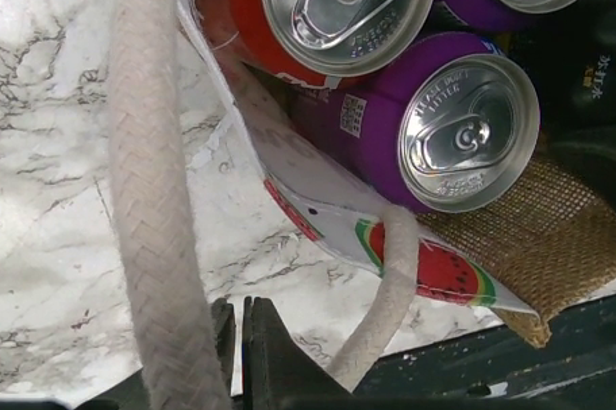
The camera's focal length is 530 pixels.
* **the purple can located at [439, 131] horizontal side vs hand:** right
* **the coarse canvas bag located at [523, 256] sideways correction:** 0.096 m to the right
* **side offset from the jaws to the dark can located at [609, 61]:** 0.114 m to the right
